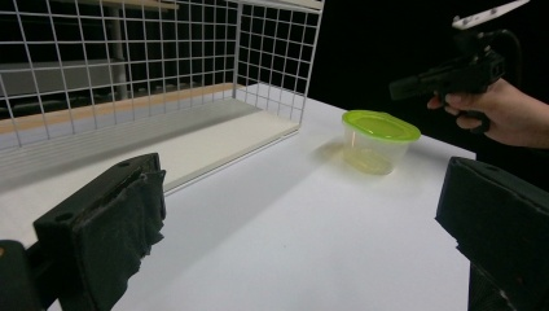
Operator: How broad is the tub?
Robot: ~3.3 inches.
